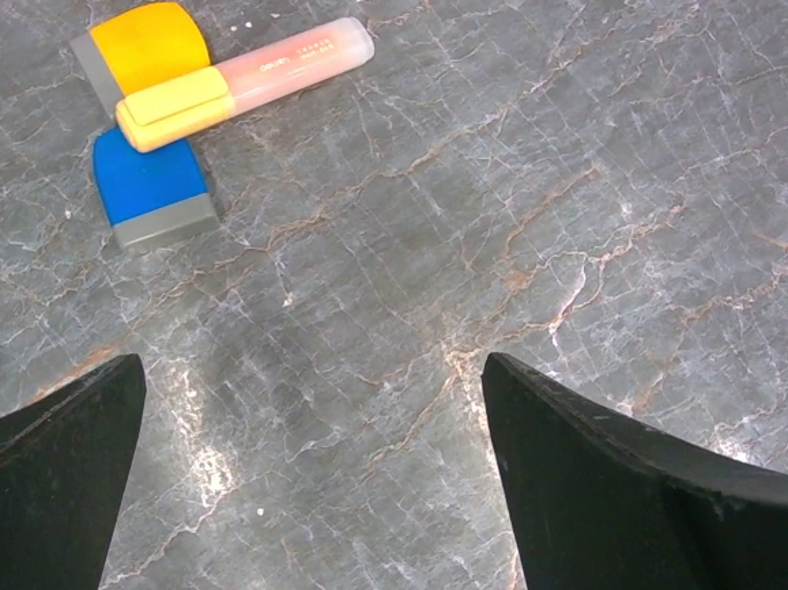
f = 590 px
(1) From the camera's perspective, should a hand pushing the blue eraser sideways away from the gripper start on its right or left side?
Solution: right
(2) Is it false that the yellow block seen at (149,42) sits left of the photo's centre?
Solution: no
